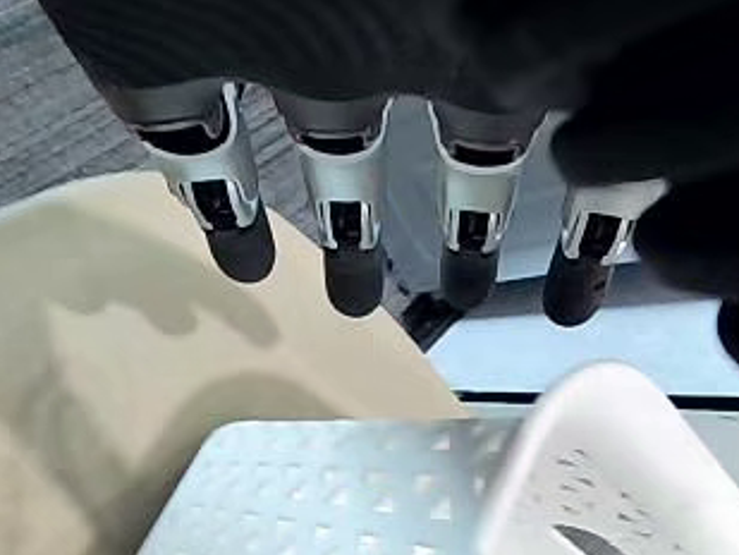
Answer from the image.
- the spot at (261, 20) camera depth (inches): 3
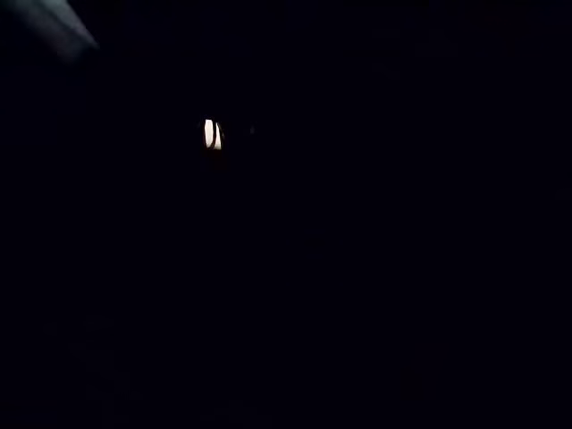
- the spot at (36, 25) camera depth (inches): 4
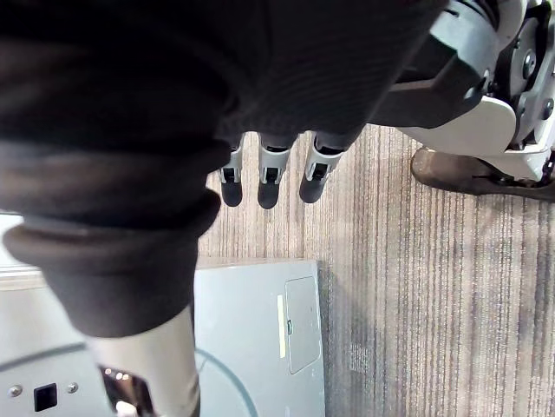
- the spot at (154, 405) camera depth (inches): 3
